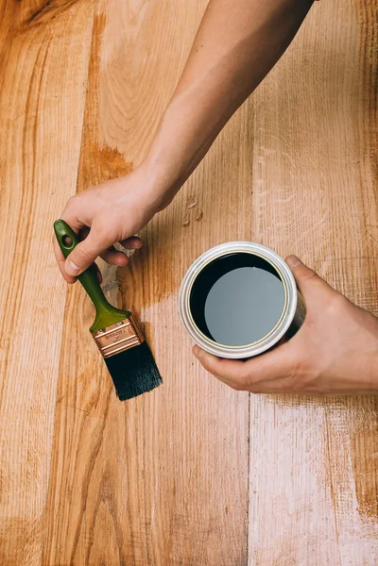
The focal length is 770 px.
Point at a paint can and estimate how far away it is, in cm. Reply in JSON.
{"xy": [240, 300], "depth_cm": 69.0}
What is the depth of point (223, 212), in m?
0.866
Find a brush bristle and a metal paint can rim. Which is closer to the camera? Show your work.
Brush bristle: at (133, 372), depth ≈ 81.3 cm
Metal paint can rim: at (272, 332), depth ≈ 64.3 cm
Compare the depths: 64.3 < 81.3
Closer: metal paint can rim
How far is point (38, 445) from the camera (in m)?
0.831
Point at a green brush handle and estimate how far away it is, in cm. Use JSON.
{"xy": [89, 282], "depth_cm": 80.1}
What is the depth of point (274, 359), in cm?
66.9
